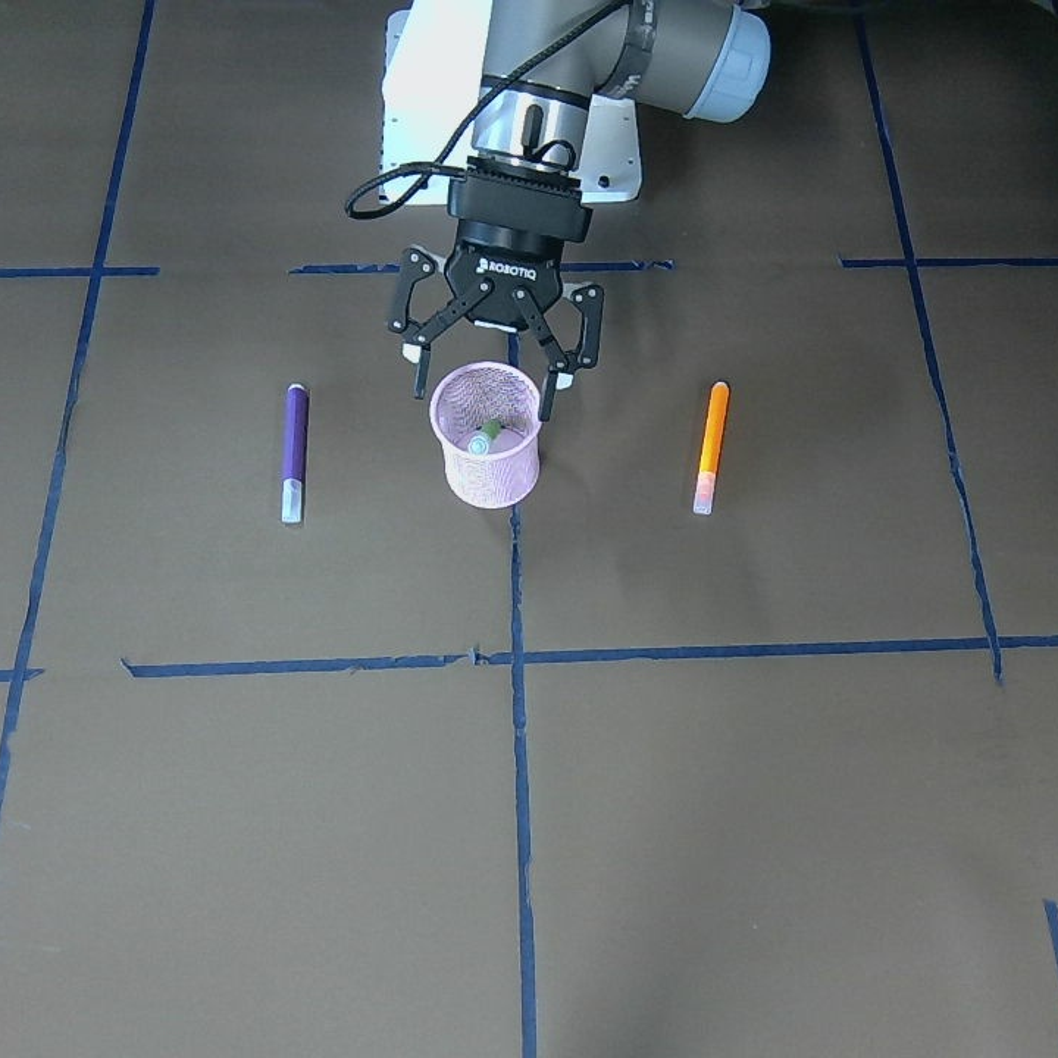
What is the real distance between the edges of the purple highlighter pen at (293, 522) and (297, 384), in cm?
13.3
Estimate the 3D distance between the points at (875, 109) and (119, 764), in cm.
98.9
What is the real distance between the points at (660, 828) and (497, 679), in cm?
17.4
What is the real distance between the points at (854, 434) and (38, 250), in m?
0.797
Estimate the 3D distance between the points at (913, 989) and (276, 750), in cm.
51.3
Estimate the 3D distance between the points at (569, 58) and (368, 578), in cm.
43.8
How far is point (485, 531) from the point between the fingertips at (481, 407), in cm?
16.4
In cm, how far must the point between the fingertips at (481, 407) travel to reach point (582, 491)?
17.6
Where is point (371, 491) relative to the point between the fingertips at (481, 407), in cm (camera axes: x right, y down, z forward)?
-11.2, 5.5, 14.4
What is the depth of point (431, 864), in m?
0.768
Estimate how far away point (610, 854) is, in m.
0.777
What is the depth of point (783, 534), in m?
0.890
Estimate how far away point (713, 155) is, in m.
1.067
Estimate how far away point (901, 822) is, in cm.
79.5
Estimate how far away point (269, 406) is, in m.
0.919
